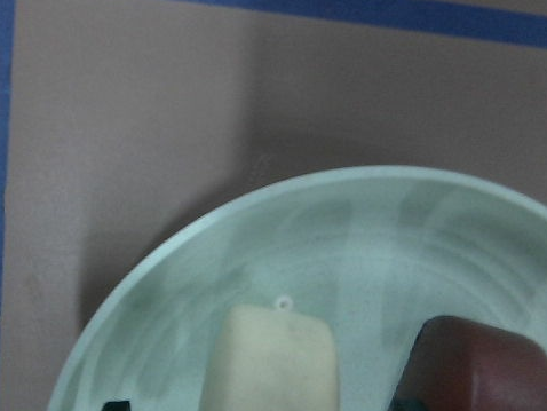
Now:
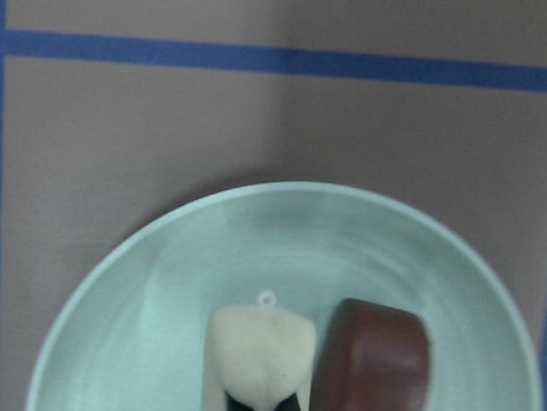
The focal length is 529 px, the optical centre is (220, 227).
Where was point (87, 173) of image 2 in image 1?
[120, 141]
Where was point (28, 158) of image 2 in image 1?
[43, 118]
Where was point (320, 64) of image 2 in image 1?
[426, 13]
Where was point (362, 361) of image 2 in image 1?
[477, 400]
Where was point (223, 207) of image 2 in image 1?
[304, 193]
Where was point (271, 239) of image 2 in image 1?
[353, 236]
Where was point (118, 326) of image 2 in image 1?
[153, 338]
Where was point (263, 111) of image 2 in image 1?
[350, 71]
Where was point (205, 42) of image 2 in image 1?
out of view
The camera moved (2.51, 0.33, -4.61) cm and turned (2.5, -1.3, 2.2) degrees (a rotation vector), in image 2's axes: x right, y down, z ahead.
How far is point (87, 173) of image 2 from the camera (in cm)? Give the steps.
Same point in image 1: (120, 141)
Lens distortion: small
With the camera's turn undone = (120, 141) rotated by (-2.5, 1.3, -2.2) degrees = (130, 168)
Shift in x = 130 - 87 = 43 px
Pixels from centre = 130 - 220 = -90 px
Depth = (focal length * move right - pixels from centre * move ahead) / shift = (529 * 2.51 - (-90) * (-4.61)) / 43 = (1327.79 - 414.9) / 43 = 912.89 / 43 = 21.2 cm
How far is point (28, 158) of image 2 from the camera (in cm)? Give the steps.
Same point in image 1: (43, 118)
Lens distortion: small
With the camera's turn undone = (43, 118) rotated by (-2.5, 1.3, -2.2) degrees = (54, 149)
Shift in x = 54 - 28 = 26 px
Pixels from centre = 54 - 220 = -166 px
Depth = (focal length * move right - pixels from centre * move ahead) / shift = (529 * 2.51 - (-166) * (-4.61)) / 26 = (1327.79 - 765.26) / 26 = 562.53 / 26 = 21.6 cm
